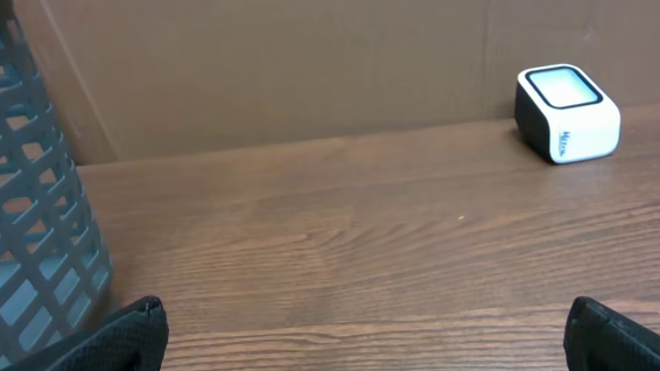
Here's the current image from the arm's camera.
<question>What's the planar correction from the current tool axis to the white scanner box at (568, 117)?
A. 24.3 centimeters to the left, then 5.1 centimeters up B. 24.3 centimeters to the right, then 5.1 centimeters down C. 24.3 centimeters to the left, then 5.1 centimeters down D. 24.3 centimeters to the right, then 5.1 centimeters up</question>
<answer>B. 24.3 centimeters to the right, then 5.1 centimeters down</answer>
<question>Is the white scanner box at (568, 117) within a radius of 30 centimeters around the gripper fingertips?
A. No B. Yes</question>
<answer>A. No</answer>
